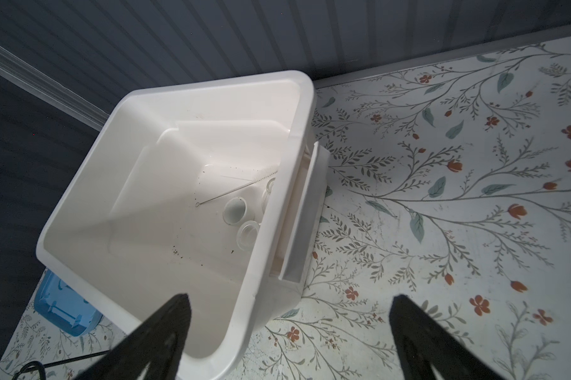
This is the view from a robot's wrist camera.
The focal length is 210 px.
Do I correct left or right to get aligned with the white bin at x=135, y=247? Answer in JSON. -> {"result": "left"}
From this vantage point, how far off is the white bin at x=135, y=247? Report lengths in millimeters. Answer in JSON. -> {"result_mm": 331}
